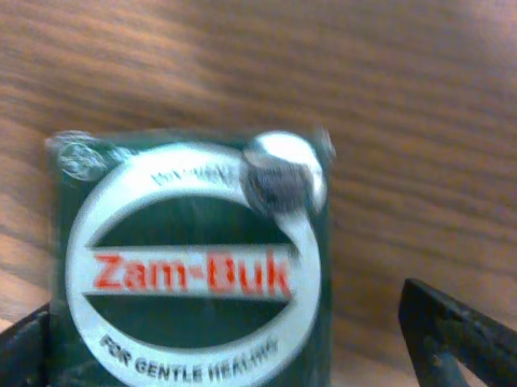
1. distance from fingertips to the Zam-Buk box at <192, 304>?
2.2 centimeters.
